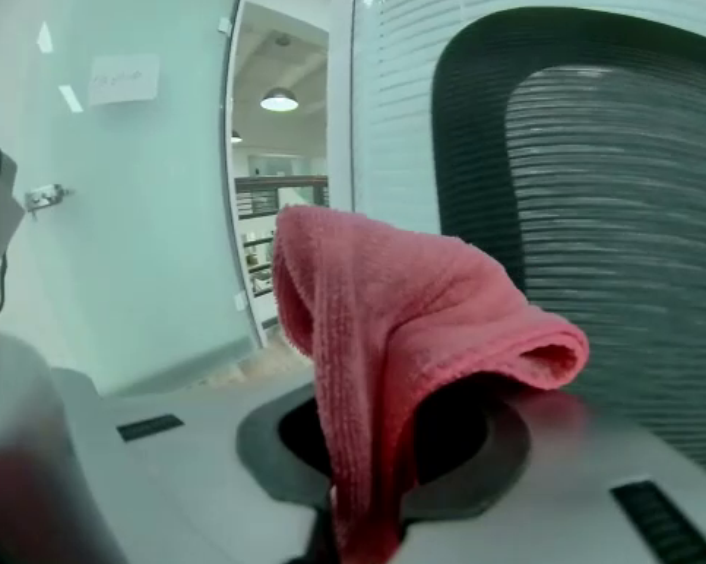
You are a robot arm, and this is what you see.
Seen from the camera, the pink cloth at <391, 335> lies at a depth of 8 cm.
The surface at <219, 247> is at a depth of 99 cm.
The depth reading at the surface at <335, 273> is 7 cm.
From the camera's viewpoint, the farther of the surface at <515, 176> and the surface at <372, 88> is the surface at <372, 88>.
